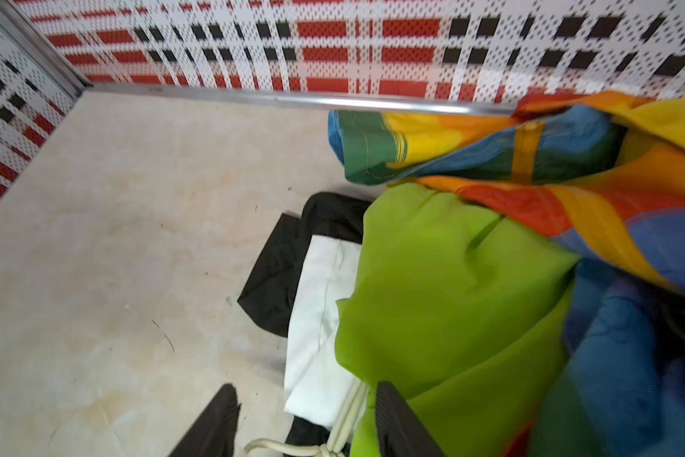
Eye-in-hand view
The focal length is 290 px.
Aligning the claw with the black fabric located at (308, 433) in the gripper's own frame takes 0.001 m to the right and 0.133 m down.
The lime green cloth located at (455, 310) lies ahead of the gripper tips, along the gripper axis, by 0.050 m.
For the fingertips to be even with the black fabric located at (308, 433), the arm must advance 0.070 m.
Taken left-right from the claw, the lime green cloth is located 0.075 m to the right.
